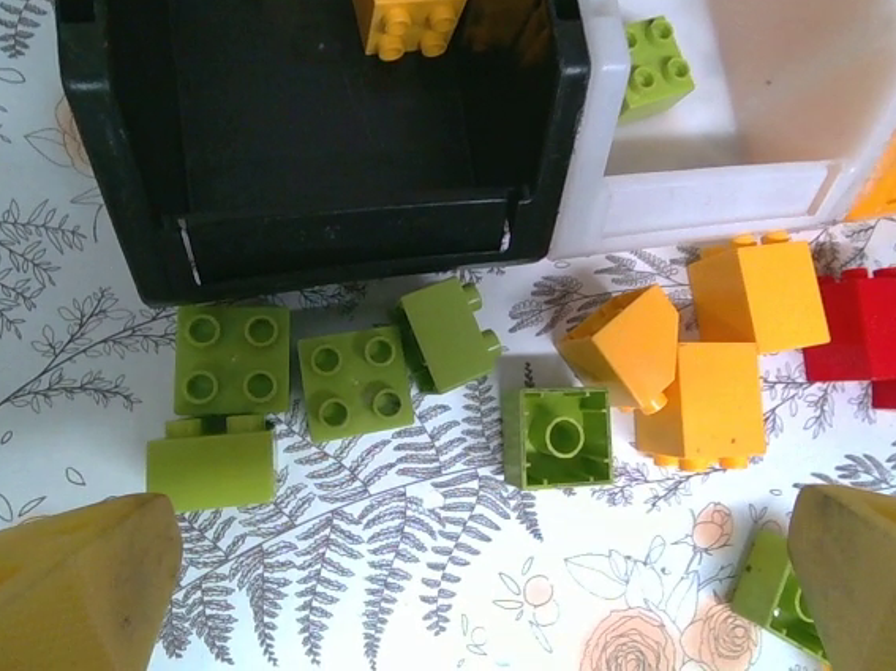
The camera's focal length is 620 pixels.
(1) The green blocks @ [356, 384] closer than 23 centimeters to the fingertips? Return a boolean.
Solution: true
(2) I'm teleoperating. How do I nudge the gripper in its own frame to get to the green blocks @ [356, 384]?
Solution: 3.7 centimeters to the left / 3.4 centimeters down / 8.6 centimeters forward
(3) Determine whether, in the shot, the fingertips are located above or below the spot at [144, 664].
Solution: above
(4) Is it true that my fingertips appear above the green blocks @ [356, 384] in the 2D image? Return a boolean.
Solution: false
